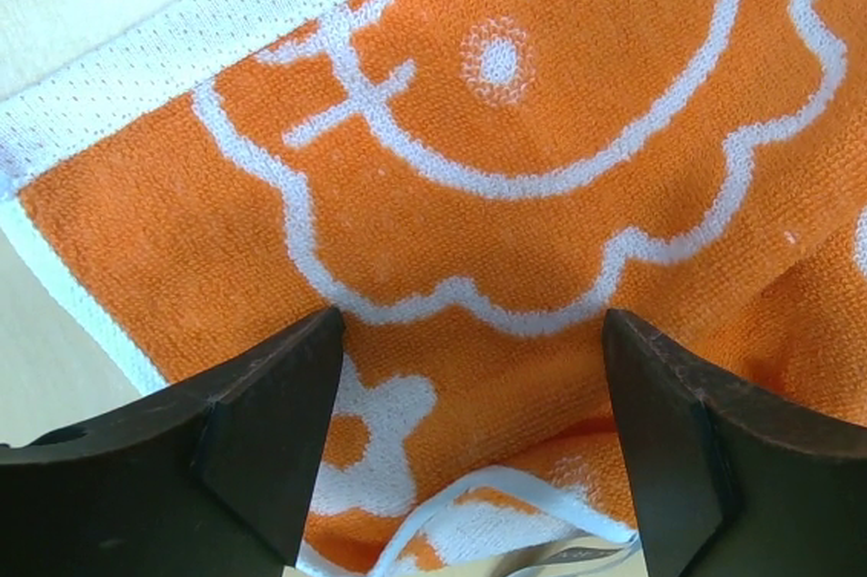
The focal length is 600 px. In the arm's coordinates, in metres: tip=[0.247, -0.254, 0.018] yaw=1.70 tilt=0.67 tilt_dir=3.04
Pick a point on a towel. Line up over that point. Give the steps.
Towel: pixel (536, 80)
Going straight down, the gripper lands at: (470, 319)
Gap right in the picture: about 0.017 m
Gap up in the picture: about 0.058 m
Picture right, in the arm's axes = (cos(yaw), sin(yaw)) = (cos(1.70), sin(1.70)) = (-0.129, 0.992)
Picture up, in the arm's axes = (-sin(yaw), cos(yaw)) = (-0.992, -0.129)
Move = gap right * picture right + gap up * picture up = 0.017 * (-0.129, 0.992) + 0.058 * (-0.992, -0.129) = (-0.060, 0.009) m
New position = tip + move = (0.247, -0.254) + (-0.060, 0.009) = (0.187, -0.245) m
Length of the move = sqrt((-0.060)^2 + 0.009^2) = 0.061 m
Lined up already (within 0.02 m)? 0.061 >= 0.02, so no
